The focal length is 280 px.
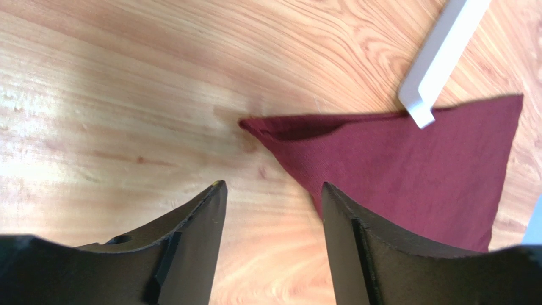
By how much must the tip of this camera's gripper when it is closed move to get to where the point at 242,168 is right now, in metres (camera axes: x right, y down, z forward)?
(-0.020, -0.010, 0.029)

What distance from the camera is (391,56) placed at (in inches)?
9.18

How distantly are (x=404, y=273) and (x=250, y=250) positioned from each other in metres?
0.16

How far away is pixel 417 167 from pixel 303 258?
0.528 feet

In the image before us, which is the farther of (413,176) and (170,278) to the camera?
(413,176)

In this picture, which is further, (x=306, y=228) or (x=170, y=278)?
(x=306, y=228)

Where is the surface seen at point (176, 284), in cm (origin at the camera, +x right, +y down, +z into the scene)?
(-2.7, 3.5, 7.5)

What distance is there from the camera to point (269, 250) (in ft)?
0.68

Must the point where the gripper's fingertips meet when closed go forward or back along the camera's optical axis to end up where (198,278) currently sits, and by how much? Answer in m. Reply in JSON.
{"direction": "back", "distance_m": 0.053}

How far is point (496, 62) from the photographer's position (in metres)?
0.35

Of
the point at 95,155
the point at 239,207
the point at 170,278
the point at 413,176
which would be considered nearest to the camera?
the point at 170,278

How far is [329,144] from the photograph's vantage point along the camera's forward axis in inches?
8.26

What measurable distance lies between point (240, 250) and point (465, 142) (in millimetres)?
318

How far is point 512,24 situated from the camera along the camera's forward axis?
346mm

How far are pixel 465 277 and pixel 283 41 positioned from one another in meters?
0.16

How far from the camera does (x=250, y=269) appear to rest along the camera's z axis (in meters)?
0.20

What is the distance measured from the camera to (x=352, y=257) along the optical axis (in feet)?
0.29

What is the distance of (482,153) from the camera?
0.38m

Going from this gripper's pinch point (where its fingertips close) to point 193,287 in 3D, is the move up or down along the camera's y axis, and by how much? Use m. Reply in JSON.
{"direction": "down", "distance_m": 0.025}

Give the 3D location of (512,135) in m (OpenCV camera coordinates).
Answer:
(0.371, -0.031, 0.425)

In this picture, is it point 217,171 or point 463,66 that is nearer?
point 217,171

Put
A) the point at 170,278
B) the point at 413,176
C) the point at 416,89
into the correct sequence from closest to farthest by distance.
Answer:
the point at 170,278
the point at 416,89
the point at 413,176

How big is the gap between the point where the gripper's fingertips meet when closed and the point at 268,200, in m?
0.05

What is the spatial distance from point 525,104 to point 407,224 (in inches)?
12.92

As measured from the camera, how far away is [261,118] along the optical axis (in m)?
0.18

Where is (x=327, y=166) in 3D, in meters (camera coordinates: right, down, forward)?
(0.041, 0.009, 0.214)

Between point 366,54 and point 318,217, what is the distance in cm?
13.6
